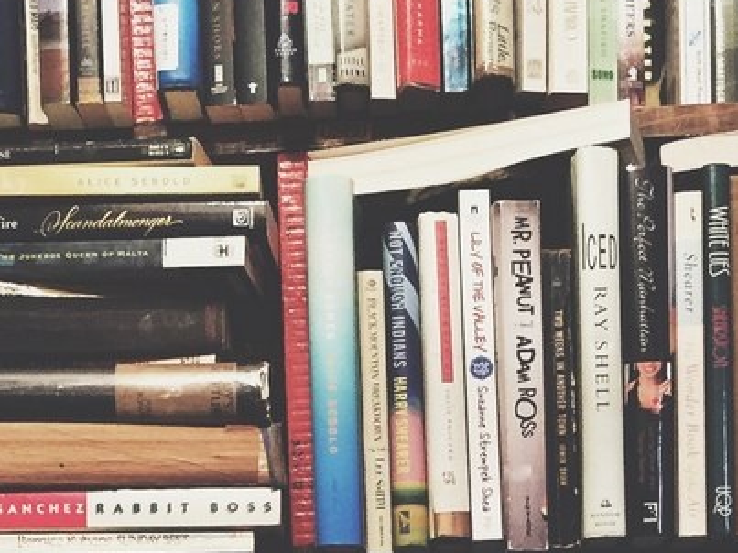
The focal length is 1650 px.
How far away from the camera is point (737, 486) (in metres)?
1.22

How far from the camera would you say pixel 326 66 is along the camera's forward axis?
1209mm

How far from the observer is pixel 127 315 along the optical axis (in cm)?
120

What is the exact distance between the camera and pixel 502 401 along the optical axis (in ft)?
3.99

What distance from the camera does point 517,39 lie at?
1223 mm

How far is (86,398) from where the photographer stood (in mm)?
1183

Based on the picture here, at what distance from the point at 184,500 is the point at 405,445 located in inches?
6.7

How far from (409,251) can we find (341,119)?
13cm

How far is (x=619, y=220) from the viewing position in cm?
121

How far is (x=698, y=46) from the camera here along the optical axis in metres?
1.24

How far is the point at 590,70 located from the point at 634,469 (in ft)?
0.96

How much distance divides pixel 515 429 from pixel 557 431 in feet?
0.10

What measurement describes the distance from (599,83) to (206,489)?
42 cm

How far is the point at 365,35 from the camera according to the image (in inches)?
47.9

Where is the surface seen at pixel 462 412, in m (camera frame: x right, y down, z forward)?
(0.07, 0.10, 1.21)

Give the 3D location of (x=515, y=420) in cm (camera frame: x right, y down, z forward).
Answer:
(11, 10, 121)

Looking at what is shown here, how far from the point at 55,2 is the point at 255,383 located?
32 cm

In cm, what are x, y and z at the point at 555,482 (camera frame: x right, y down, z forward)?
(13, 15, 121)
